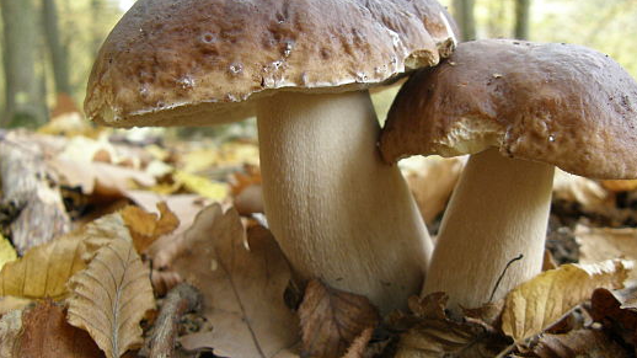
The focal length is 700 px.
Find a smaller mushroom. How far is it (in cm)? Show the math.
Position in the image: (515, 150)
Edge pixels: (424, 293), (597, 52)
Span in the image = √((597 - 424)² + (293 - 52)²) = 297 px
Real span ≈ 10.7 cm
Depth = focal length · real span / span in the image = 700 · 10.7 / 297 = 25.2 cm
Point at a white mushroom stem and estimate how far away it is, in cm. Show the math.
Position in the image: (338, 197)
Edge pixels: (282, 94), (400, 305)
Span in the image = √((400 - 282)² + (305 - 94)²) = 242 px
Real span ≈ 10.3 cm
Depth = focal length · real span / span in the image = 700 · 10.3 / 242 = 29.8 cm
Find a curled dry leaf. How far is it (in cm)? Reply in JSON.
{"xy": [245, 303], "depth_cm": 28.3}
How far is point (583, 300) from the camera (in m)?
0.264
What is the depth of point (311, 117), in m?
0.282
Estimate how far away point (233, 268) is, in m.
0.292
